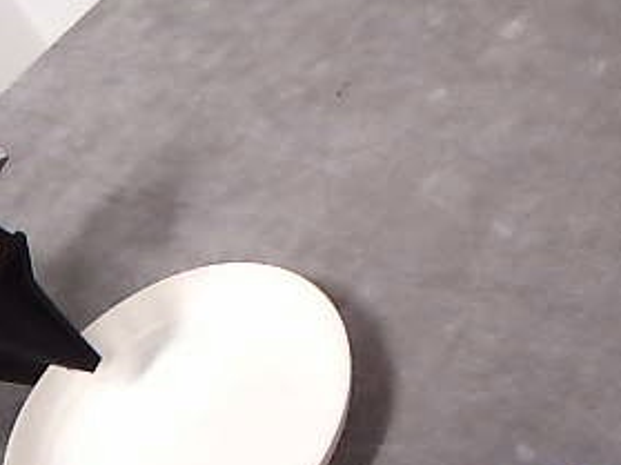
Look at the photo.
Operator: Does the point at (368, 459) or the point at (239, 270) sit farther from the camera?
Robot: the point at (239, 270)
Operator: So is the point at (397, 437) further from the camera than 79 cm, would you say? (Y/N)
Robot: N
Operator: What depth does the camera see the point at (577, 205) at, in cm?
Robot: 54.2 cm
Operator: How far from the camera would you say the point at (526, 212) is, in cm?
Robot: 55.3 cm
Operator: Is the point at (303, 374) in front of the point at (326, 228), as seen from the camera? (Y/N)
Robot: Y
